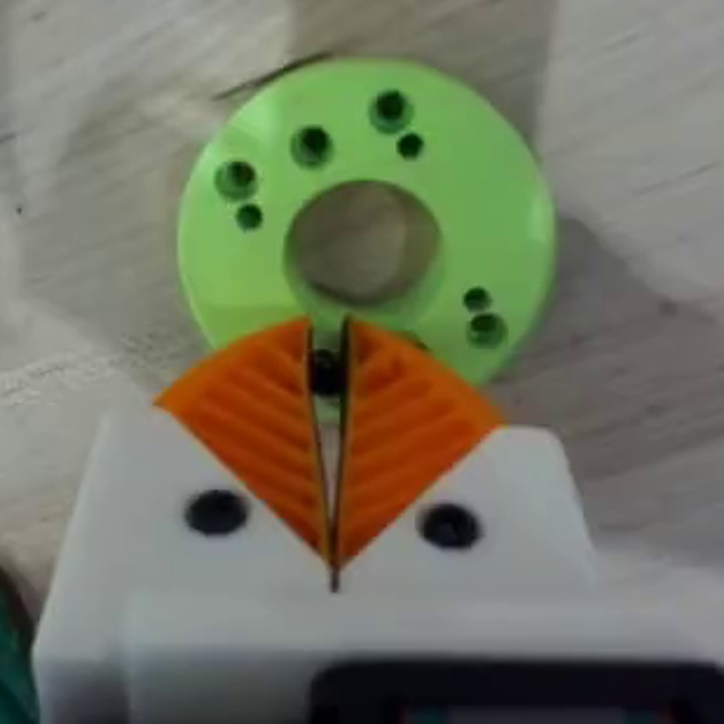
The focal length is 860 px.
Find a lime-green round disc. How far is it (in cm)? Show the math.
Position in the image: (357, 118)
Edges: (186, 185), (555, 239)
Size in pixels = √((555 - 186)² + (239 - 185)²) = 373 px
True size ≈ 8.9 cm
Distance from the camera = focal length · true size / size in pixels = 860 · 8.9 / 373 = 20.5 cm
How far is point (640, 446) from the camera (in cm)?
23.6
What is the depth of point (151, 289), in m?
0.227
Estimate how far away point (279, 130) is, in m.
0.198
